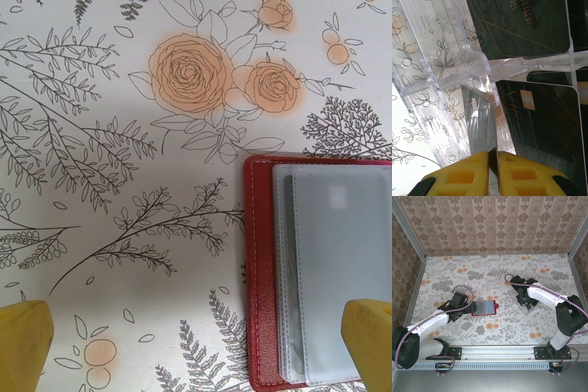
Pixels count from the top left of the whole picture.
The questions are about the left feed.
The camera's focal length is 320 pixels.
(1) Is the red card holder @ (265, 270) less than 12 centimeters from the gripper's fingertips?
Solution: Yes.
